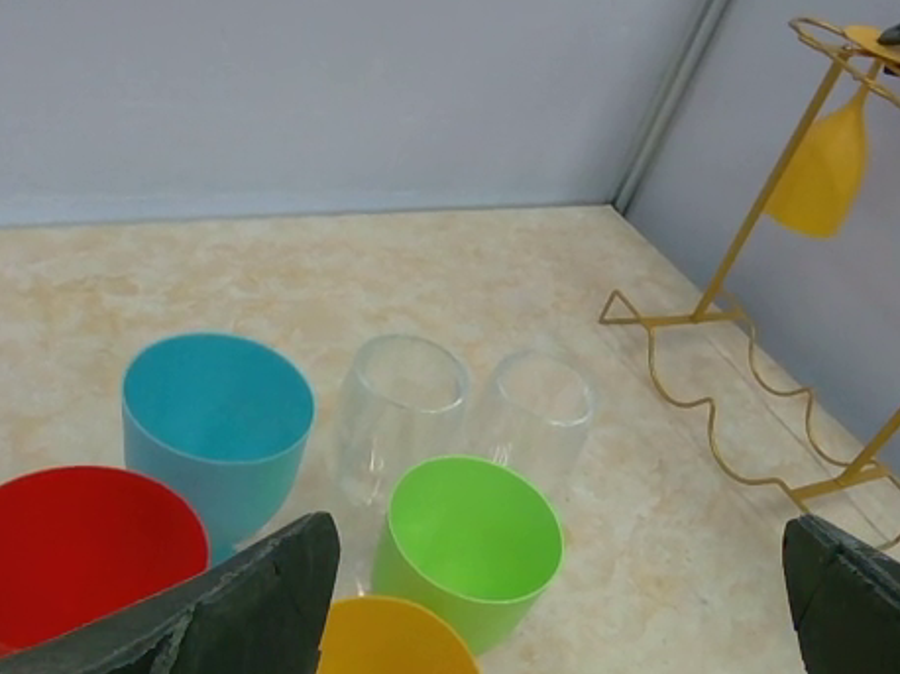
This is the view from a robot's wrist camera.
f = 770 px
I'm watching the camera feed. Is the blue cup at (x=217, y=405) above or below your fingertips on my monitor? In the picture, the blue cup at (x=217, y=405) is above the fingertips.
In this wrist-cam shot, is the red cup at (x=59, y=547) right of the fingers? no
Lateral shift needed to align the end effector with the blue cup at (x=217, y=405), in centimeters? 17.6 centimeters to the left, roughly.
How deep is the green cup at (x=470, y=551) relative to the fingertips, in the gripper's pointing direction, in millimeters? Approximately 133 millimeters.
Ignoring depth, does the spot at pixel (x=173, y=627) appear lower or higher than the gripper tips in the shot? The spot at pixel (x=173, y=627) is lower in the shot.
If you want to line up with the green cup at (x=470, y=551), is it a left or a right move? From what I can see, left.
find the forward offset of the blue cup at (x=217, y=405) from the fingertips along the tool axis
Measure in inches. That'd be 7.1 inches.
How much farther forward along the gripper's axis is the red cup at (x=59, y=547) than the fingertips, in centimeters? Roughly 7.8 centimeters.
